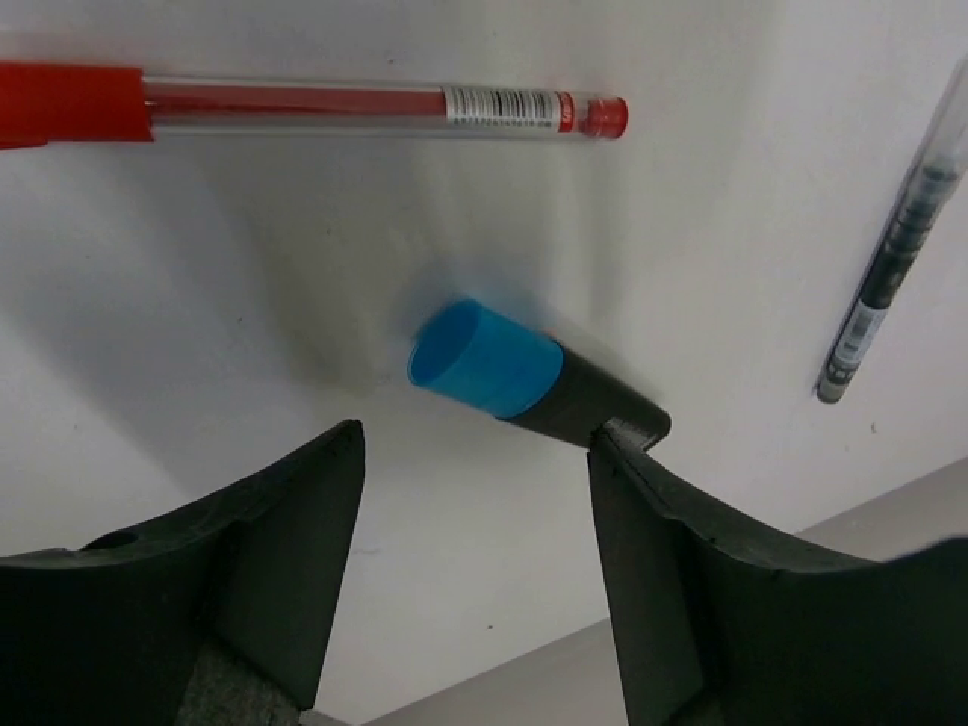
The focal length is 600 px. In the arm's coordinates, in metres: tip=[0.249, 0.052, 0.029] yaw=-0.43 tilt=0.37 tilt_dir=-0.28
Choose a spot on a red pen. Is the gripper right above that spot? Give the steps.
Red pen: pixel (52, 102)
Going straight down, the gripper lands at: (465, 414)
Gap right in the image ≈ -0.054 m
Gap up in the image ≈ 0.087 m
Image right, in the arm's axes = (cos(yaw), sin(yaw)) = (cos(-0.43), sin(-0.43)) = (0.909, -0.417)
Image up, in the arm's axes = (-sin(yaw), cos(yaw)) = (0.417, 0.909)
Move = gap right * image right + gap up * image up = -0.054 * (0.909, -0.417) + 0.087 * (0.417, 0.909) = (-0.013, 0.102) m
Goal = tip + move = (0.249, 0.052) + (-0.013, 0.102) = (0.236, 0.154) m
Length of the move = sqrt((-0.013)^2 + 0.102^2) = 0.103 m
Lined up (within 0.02 m)? 0.103 >= 0.02, so no
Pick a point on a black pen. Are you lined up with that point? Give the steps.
Black pen: pixel (940, 165)
Going straight down, the gripper lands at: (465, 414)
Gap right in the image ≈ 0.147 m
Gap up in the image ≈ 0.037 m
Image right, in the arm's axes = (cos(yaw), sin(yaw)) = (cos(-0.43), sin(-0.43)) = (0.909, -0.417)
Image up, in the arm's axes = (-sin(yaw), cos(yaw)) = (0.417, 0.909)
Move = gap right * image right + gap up * image up = 0.147 * (0.909, -0.417) + 0.037 * (0.417, 0.909) = (0.149, -0.028) m
Goal = tip + move = (0.249, 0.052) + (0.149, -0.028) = (0.398, 0.024) m
Length of the move = sqrt(0.149^2 + (-0.028)^2) = 0.152 m
Lined up (within 0.02 m)? 0.152 >= 0.02, so no
